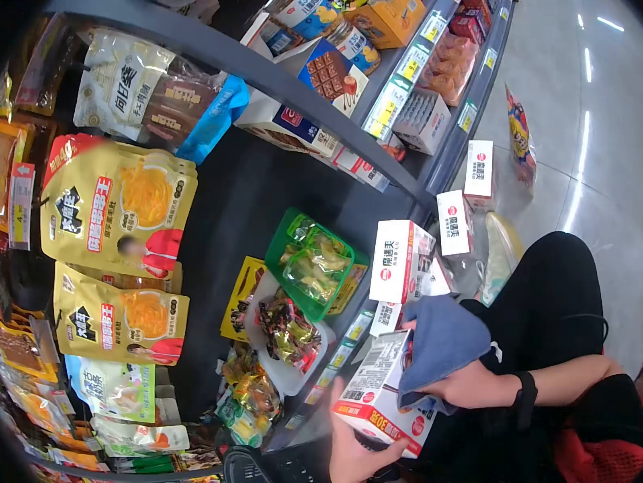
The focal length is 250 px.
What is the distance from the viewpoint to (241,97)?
0.781ft

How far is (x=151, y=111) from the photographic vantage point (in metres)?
0.231

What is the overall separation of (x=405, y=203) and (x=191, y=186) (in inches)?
18.25

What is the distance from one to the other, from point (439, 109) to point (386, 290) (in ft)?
1.414

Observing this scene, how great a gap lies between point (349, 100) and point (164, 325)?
0.499 metres

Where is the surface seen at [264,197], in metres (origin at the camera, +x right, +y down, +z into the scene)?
(-0.162, -0.124, 0.684)

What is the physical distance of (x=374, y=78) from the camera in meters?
0.356

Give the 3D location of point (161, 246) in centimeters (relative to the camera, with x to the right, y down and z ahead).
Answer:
(-23.6, 0.6, 30.8)

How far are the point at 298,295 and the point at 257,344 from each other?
249 millimetres

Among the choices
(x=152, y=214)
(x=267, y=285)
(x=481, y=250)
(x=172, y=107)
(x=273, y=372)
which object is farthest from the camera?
(x=267, y=285)

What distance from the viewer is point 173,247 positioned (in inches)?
12.84

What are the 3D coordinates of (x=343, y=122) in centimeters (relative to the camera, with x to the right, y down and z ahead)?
(2.8, -16.3, 31.0)

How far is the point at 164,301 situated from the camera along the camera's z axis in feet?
1.185

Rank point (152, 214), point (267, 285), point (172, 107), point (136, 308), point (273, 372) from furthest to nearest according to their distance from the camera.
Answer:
point (267, 285)
point (273, 372)
point (136, 308)
point (152, 214)
point (172, 107)

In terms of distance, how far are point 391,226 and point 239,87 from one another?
312 millimetres

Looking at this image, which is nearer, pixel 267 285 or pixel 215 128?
pixel 215 128

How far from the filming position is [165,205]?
0.291m

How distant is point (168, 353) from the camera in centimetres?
38.7

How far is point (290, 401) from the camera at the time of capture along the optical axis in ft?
2.296

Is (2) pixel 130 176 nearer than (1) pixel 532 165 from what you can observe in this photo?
Yes

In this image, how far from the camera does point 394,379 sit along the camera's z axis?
25.2 cm

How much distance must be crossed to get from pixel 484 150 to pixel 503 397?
18.81 inches

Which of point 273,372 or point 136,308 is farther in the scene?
point 273,372
